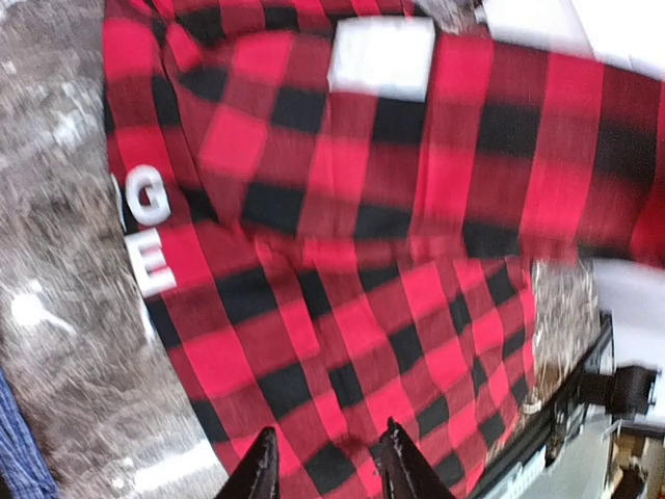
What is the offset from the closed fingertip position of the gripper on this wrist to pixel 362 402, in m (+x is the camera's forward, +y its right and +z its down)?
(0.185, 0.030, 0.072)

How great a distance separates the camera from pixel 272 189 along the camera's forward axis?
22.9cm

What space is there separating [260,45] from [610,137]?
24.3cm

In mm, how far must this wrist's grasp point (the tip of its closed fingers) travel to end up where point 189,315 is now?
160

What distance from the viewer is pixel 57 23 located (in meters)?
0.19

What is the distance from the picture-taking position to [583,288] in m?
0.51

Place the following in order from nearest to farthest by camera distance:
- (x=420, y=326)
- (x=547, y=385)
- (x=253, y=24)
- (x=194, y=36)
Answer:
(x=194, y=36), (x=253, y=24), (x=420, y=326), (x=547, y=385)

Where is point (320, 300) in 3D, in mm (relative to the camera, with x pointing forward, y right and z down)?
(273, -2, 39)

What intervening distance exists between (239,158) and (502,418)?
397 mm

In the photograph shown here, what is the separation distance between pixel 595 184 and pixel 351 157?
0.16 meters

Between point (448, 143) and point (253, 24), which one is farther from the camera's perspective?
point (253, 24)

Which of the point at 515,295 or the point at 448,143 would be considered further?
the point at 515,295

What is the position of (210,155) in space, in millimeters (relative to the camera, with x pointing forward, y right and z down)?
(220, -74, -62)

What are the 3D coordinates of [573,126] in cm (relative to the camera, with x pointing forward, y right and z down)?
(17.4, 15.5, -7.7)

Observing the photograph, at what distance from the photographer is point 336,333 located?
27.4cm

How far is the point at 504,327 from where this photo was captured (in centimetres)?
36.5

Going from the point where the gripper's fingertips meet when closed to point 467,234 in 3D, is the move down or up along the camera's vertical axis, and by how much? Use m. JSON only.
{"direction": "up", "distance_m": 0.064}

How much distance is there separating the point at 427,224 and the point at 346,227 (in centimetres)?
5.3

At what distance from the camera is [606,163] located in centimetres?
16.6

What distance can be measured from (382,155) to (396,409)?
214 millimetres

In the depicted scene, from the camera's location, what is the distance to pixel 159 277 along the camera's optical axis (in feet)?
0.71

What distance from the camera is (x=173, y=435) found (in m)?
0.22

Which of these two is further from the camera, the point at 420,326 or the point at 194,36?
the point at 420,326

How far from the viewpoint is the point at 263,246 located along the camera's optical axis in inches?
10.04

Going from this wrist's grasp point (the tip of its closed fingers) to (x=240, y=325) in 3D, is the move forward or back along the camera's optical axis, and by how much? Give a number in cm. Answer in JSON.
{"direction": "forward", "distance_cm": 14.8}

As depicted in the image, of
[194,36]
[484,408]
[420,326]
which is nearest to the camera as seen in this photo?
[194,36]

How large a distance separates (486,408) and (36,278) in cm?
44.1
